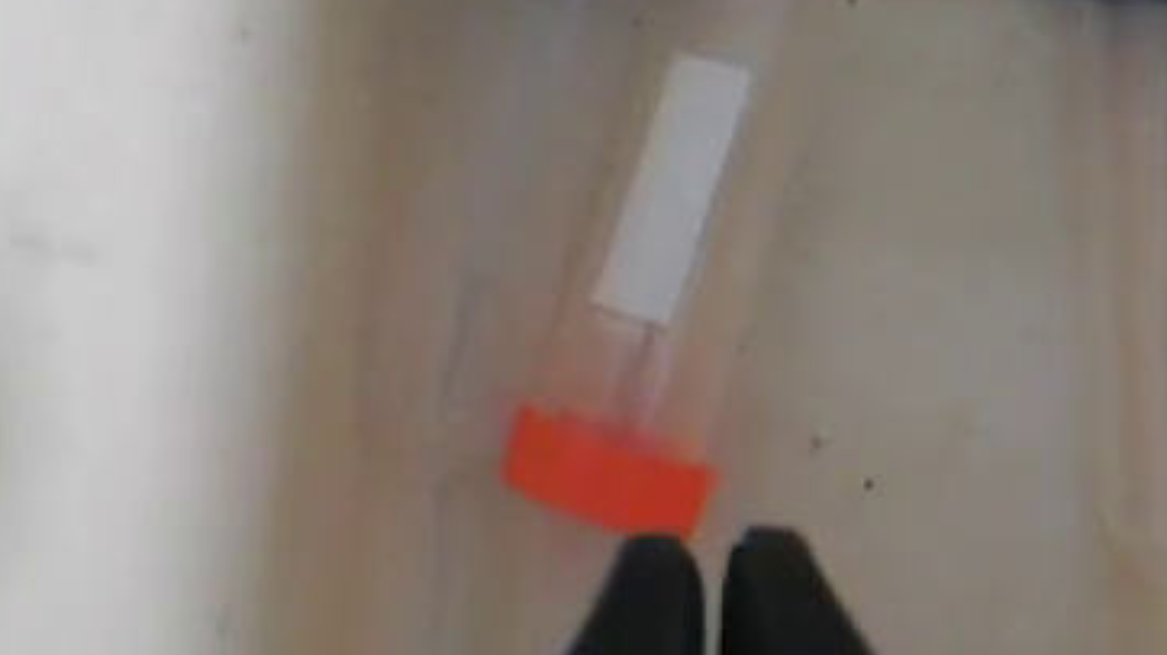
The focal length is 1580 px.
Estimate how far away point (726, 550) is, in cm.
28.1
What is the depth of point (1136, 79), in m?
0.28
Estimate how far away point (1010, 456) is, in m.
0.28
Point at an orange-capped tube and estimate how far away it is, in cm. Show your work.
Position in the image: (604, 463)
Opposite edges: (602, 200), (766, 247)
Apparent size = √((766 - 602)² + (247 - 200)²) = 171 px
True size ≈ 3.0 cm
Distance = focal length × true size / apparent size = 1580 × 3.0 / 171 = 27.7 cm
